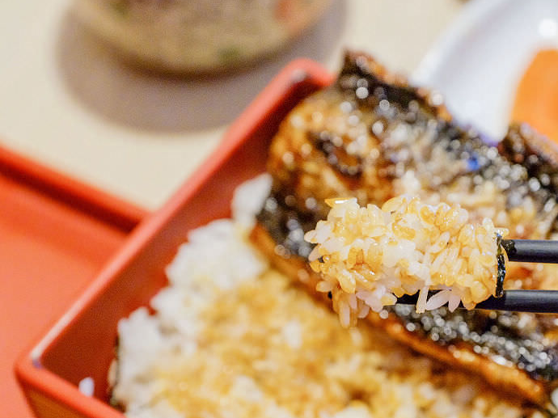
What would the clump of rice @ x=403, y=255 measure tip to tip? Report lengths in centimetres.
4.6 centimeters
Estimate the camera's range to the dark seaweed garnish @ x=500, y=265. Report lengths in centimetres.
28.3 centimeters
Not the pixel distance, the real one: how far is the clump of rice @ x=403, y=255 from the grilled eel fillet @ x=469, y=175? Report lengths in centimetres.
8.4 centimeters
